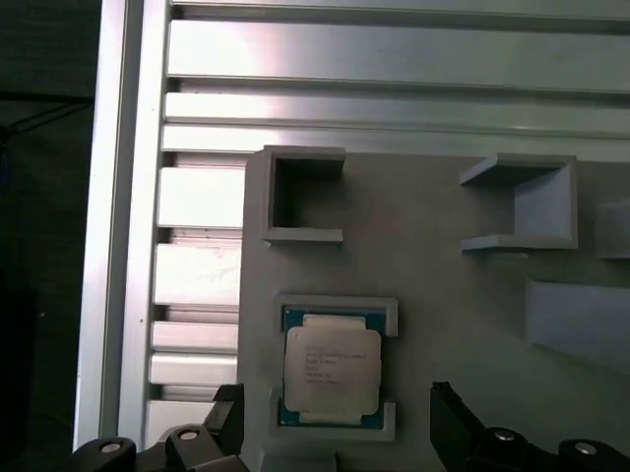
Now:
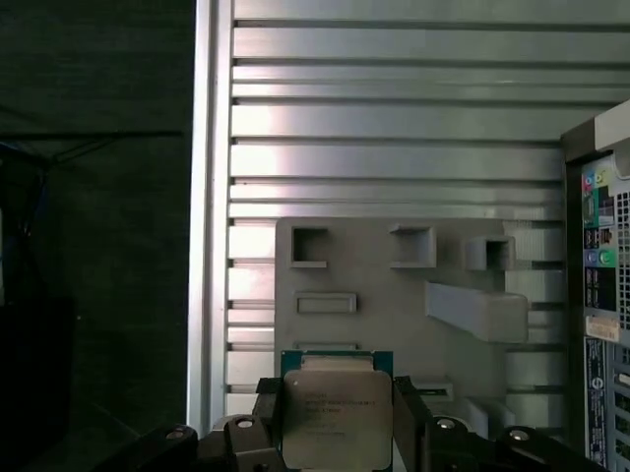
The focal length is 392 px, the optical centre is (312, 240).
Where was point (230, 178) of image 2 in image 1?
[168, 80]
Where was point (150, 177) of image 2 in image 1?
hidden
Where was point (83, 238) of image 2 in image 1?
[49, 223]
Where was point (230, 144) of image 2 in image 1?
[170, 18]
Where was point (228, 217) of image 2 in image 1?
[162, 151]
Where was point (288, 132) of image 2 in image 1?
[276, 2]
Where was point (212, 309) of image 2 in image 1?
[124, 316]
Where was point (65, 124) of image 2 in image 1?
[33, 91]
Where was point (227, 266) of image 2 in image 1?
[156, 241]
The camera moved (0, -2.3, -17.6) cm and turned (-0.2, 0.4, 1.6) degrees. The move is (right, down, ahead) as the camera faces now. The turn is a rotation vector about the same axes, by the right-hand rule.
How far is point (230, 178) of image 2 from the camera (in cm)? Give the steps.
Match in image 1: (168, 80)
Lens distortion: small
Corrected for the turn = (168, 80) rotated by (0.2, -0.4, -1.6) degrees = (160, 82)
Parallax in y = 82 - 178 = -96 px
Pixels from centre = 82 - 240 = -158 px
Depth = (focal length * move down - pixels from centre * move ahead) / parallax = (392 * (-2.3) - (-158) * (-17.6)) / (-96) = (-901.6 - 2780.8) / (-96) = -3682.4 / (-96) = 38.4 cm
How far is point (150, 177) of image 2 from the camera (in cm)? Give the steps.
Match in image 1: hidden, so can't triangulate
Depth ≈ 123.8 cm
